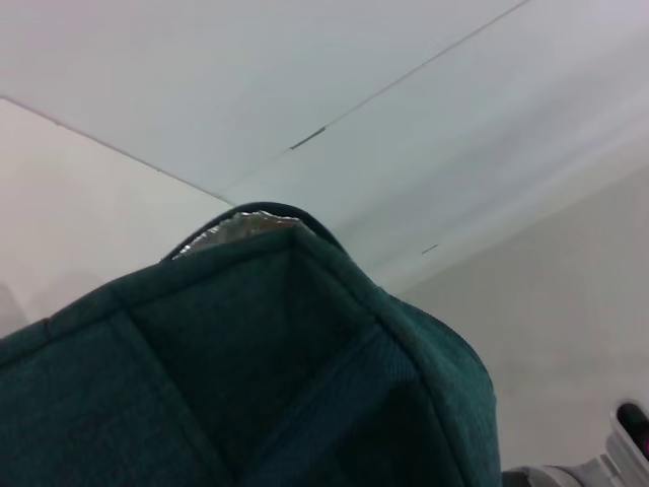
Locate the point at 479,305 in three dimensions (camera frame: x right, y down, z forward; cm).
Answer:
(42.2, 15.6, 162.5)

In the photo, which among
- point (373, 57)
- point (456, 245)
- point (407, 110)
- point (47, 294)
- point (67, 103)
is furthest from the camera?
point (456, 245)

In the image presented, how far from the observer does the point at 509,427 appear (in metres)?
1.596

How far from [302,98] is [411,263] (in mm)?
848

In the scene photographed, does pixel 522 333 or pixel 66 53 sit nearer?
pixel 66 53

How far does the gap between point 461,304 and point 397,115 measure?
1.036m

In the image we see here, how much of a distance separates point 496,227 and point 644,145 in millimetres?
344

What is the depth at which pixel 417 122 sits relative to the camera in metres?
0.724

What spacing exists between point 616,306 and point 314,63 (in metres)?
1.303

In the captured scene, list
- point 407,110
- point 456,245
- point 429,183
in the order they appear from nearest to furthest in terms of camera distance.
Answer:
point 407,110 → point 429,183 → point 456,245

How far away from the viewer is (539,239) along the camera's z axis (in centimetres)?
160.4

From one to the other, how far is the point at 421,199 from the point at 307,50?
518mm

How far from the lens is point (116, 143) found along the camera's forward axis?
1.698 ft

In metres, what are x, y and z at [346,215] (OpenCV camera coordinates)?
(0.042, -0.046, 0.913)

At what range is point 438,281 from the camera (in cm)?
165.0

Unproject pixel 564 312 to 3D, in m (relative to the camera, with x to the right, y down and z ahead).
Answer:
(0.625, 0.169, 1.582)

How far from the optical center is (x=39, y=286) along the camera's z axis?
372 mm

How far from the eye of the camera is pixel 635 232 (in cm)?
155.5

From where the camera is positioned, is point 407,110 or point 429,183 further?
point 429,183

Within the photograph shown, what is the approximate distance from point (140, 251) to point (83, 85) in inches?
5.21

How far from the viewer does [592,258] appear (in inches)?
61.98

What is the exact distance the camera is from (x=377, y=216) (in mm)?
979
